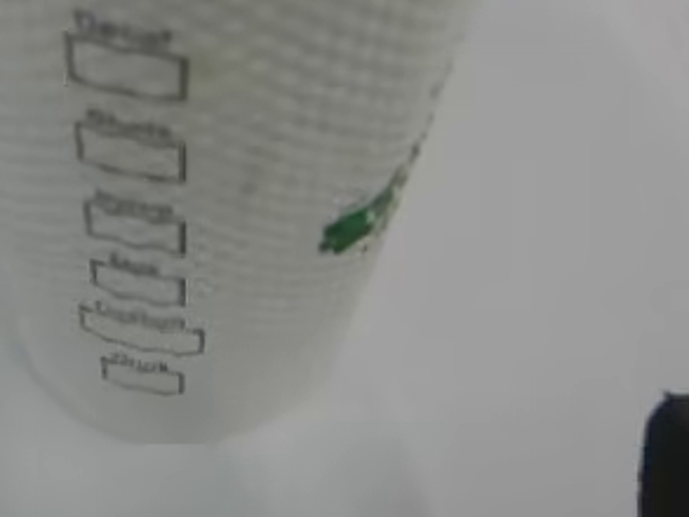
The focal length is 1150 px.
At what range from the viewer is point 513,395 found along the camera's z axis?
0.200 metres

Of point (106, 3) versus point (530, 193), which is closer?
point (106, 3)

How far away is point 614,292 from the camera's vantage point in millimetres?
218

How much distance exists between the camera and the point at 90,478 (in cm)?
18.1

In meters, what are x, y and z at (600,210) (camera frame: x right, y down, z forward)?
(0.051, -0.010, 0.231)

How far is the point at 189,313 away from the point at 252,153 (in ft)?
0.119

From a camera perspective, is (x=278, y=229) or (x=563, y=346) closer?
(x=278, y=229)

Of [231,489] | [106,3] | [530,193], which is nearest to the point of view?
[106,3]

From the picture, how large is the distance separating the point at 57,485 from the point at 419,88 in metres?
0.090

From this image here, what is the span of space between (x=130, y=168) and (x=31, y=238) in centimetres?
2.9

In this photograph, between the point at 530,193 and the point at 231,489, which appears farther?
the point at 530,193

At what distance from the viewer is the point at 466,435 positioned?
0.634 feet

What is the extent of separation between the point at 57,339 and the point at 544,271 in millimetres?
94

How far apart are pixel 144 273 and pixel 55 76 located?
3.6cm

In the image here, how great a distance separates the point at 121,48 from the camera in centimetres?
11.0

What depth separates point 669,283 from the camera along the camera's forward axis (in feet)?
0.724

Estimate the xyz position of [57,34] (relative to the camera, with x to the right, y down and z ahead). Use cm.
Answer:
(-2.8, -2.2, 11.0)

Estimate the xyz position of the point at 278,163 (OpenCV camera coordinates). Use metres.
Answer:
(-0.007, -0.011, 0.127)

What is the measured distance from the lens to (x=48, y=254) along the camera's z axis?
5.91 inches

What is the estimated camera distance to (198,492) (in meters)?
0.181

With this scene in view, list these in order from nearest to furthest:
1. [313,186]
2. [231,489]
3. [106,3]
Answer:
[106,3]
[313,186]
[231,489]

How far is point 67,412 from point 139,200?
0.226 feet

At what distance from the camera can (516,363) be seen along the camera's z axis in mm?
204
